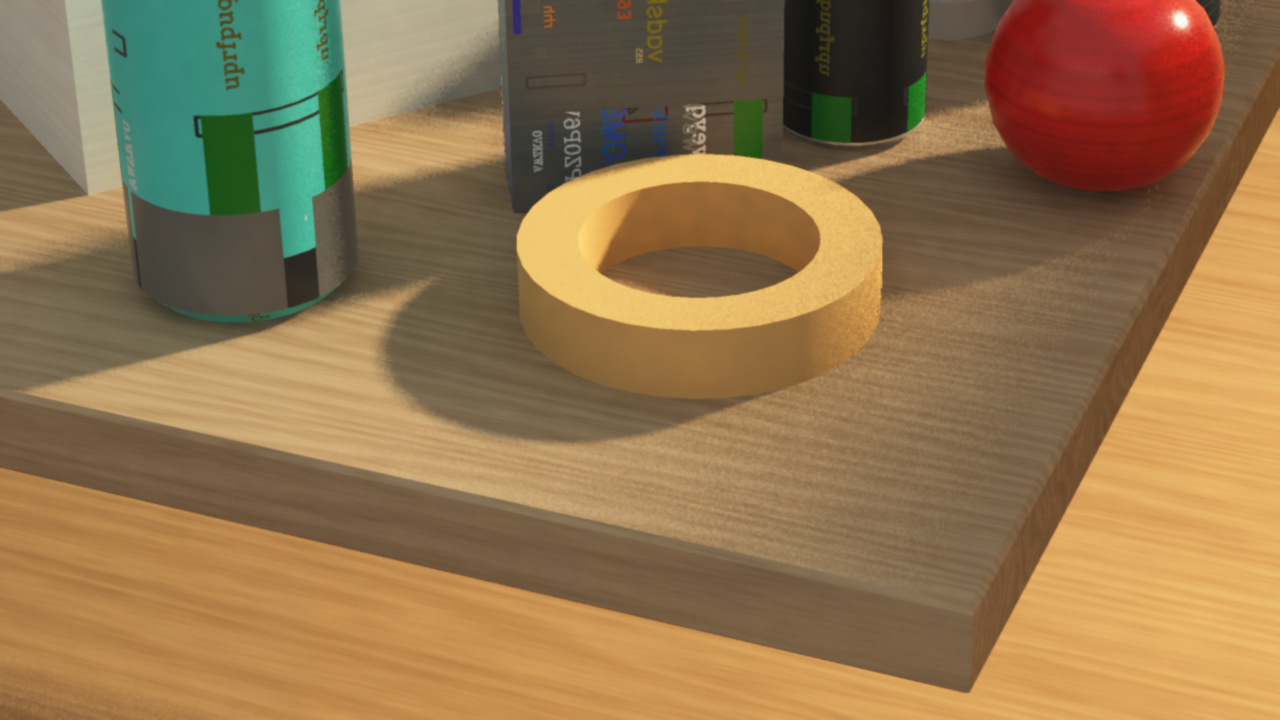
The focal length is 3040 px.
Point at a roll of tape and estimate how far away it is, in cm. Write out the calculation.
Pixel: (699, 331)
Edge pixels: (518, 276), (881, 276)
Size in the image = 881 - 518 = 363 px
Physical size ≈ 11.2 cm
Depth = focal length × physical size / size in the image = 3040 × 11.2 / 363 = 93.8 cm
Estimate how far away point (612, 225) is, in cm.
97.8
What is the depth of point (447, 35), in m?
1.078
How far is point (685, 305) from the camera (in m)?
0.915
